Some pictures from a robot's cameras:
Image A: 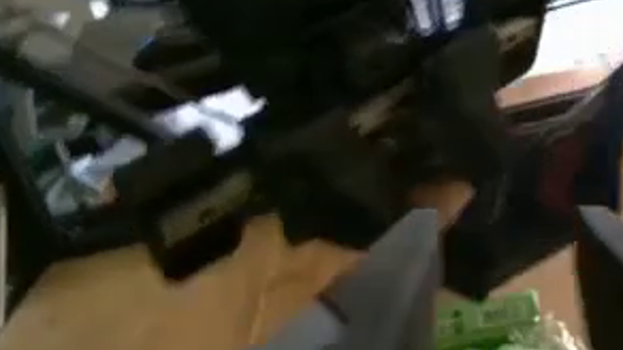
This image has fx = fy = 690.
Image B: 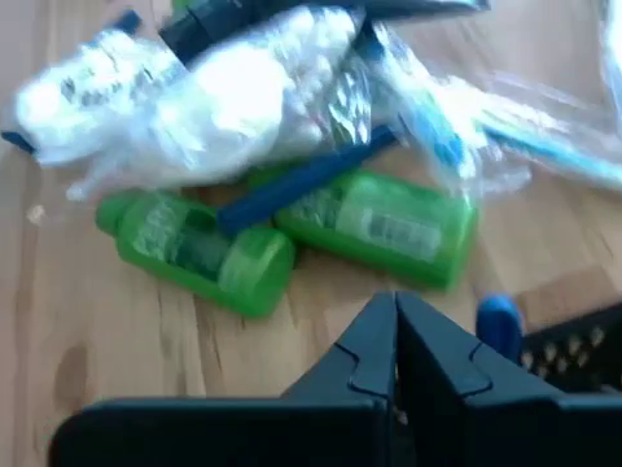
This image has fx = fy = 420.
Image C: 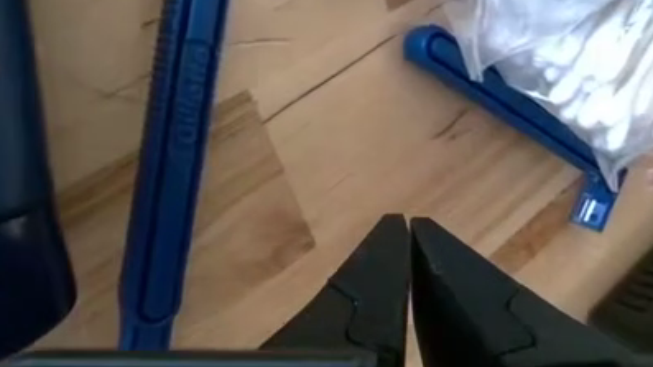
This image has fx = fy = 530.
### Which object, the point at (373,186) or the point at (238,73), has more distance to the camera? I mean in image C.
The point at (373,186).

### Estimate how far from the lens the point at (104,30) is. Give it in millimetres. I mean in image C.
99 mm.

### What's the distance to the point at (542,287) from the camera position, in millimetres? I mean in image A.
464 mm.

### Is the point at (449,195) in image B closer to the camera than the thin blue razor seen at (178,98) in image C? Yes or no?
No.

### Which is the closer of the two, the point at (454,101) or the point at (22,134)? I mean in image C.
The point at (22,134).

